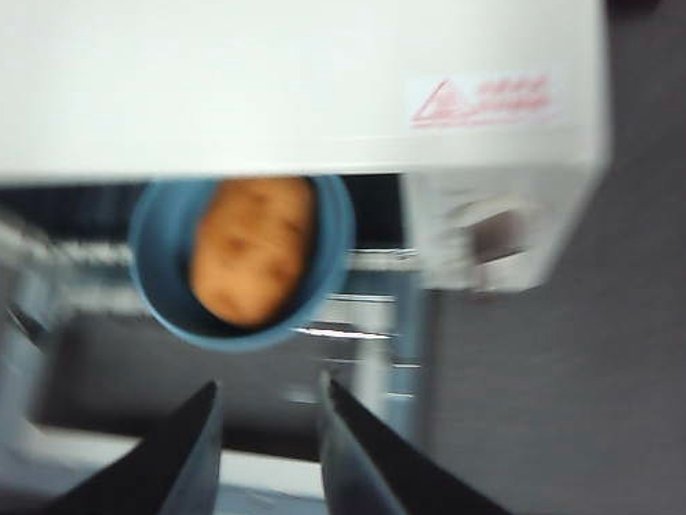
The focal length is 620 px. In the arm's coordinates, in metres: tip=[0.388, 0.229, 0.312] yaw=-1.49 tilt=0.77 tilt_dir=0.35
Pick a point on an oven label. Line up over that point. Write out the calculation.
Oven label: pixel (481, 103)
Spot straight below the gripper: (386, 474)
Offset right in the image ≈ 0.059 m
Offset up in the image ≈ 0.124 m
Image right, in the arm's axes = (cos(yaw), sin(yaw)) = (cos(-1.49), sin(-1.49)) = (0.081, -0.997)
Image up, in the arm's axes = (-sin(yaw), cos(yaw)) = (0.997, 0.081)
Move = offset right · image right + offset up · image up = 0.059 · (0.081, -0.997) + 0.124 · (0.997, 0.081) = (0.128, -0.049) m
Goal = tip + move = (0.388, 0.229) + (0.128, -0.049) = (0.516, 0.180) m
Distance to move = √(0.128² + (-0.049)²) = 0.137 m
Lined up before the move (within 0.02 m)? 0.137 ≥ 0.02, so no
